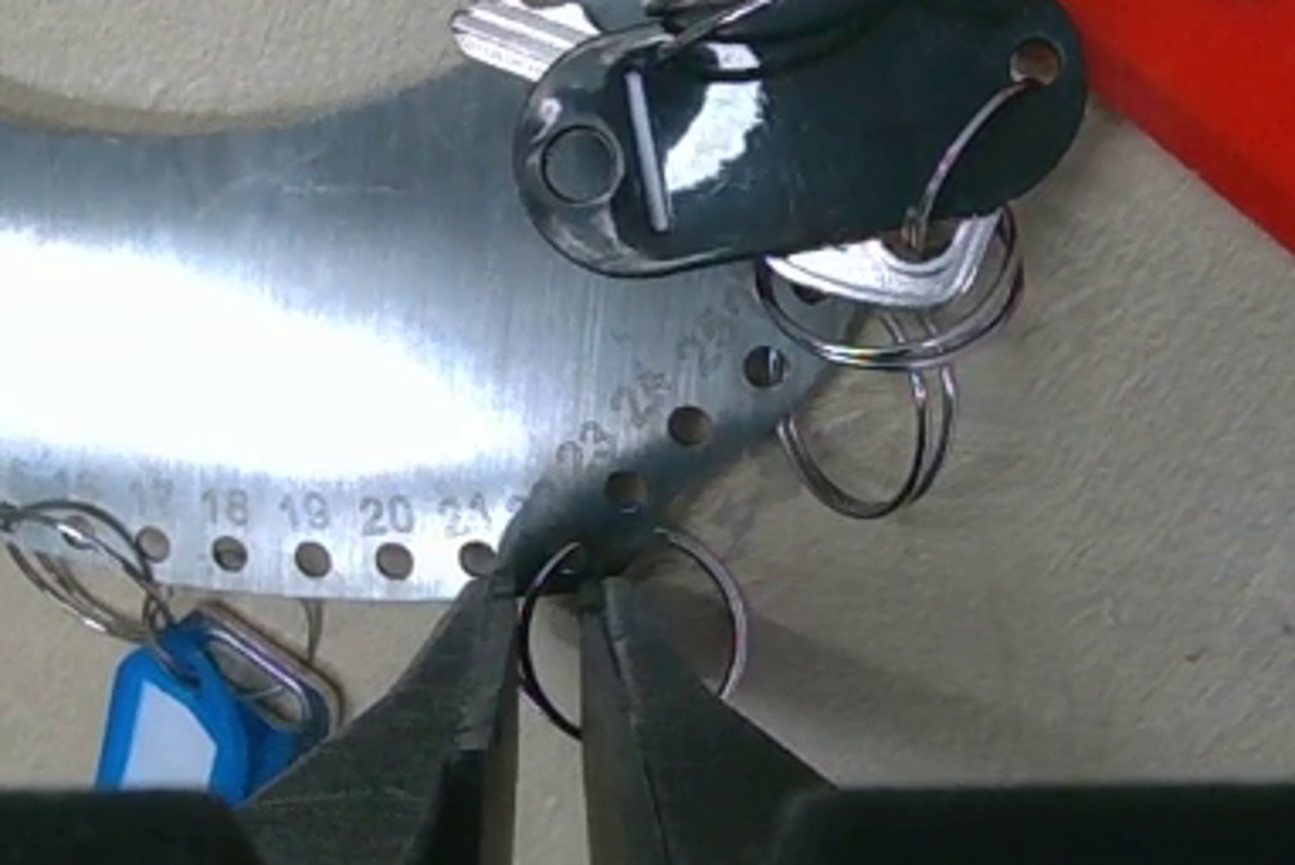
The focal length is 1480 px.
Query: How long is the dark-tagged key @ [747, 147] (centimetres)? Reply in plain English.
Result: Estimated 5.0 cm.
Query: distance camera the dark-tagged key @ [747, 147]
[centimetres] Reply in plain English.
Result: Estimated at 12.5 cm.
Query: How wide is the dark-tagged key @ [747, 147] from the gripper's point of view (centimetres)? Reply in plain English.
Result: Looks like 2.1 cm.
